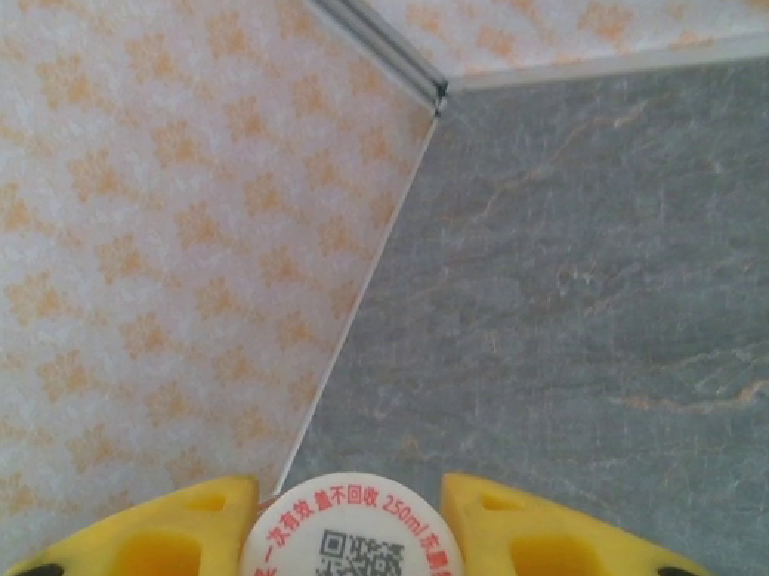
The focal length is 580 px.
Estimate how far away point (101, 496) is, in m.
0.676
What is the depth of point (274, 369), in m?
0.785
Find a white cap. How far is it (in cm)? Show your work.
Location: (355, 575)
Endpoints: (241, 559), (462, 559)
Size in the image = 462 - 241 = 221 px
Actual size: about 2.6 cm
Distance from the camera = focal length * actual size / size in the image = 580 * 2.6 / 221 = 6.8 cm
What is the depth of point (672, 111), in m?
0.530
